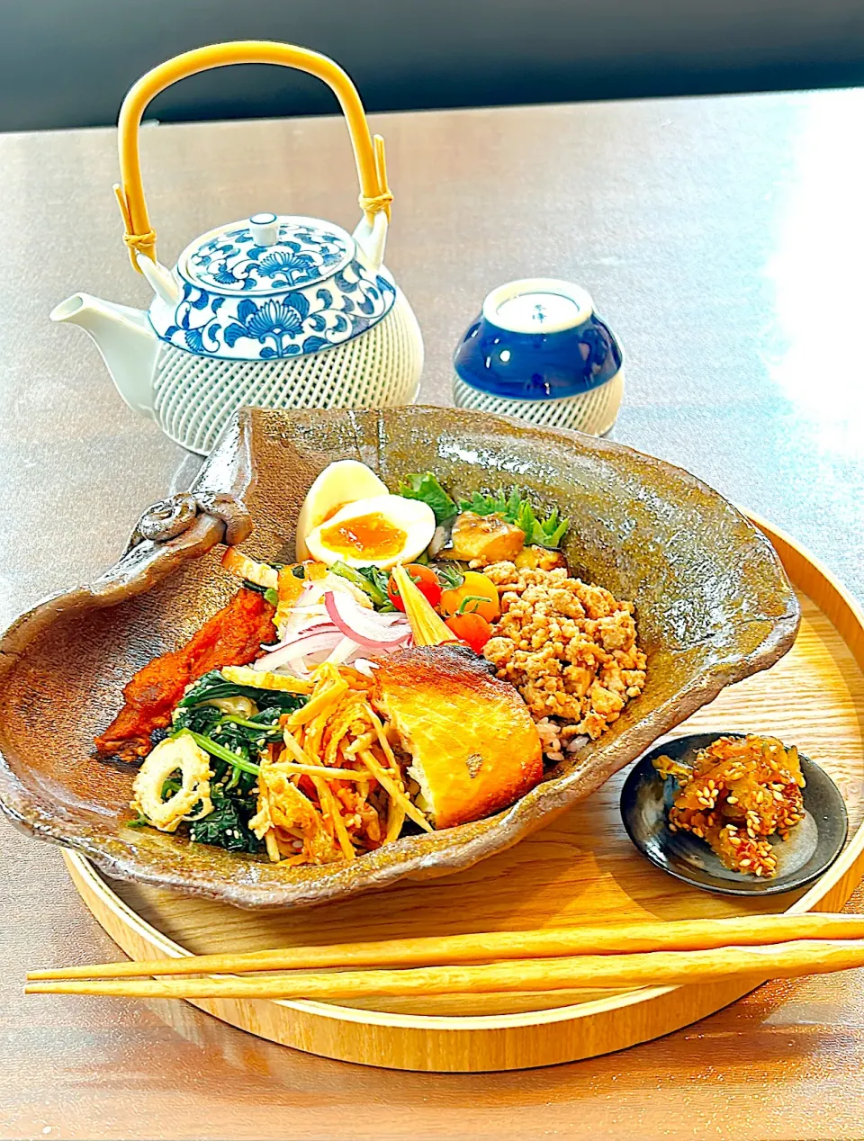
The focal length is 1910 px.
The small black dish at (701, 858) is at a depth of 70.5 cm.
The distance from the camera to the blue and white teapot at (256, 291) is 89.3 cm.
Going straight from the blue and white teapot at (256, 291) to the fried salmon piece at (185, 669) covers 21.1 cm.
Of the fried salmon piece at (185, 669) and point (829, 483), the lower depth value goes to the fried salmon piece at (185, 669).
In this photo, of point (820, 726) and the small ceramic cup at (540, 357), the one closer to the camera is point (820, 726).
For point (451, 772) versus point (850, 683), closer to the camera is point (451, 772).
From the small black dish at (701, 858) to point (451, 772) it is 9.9 cm.
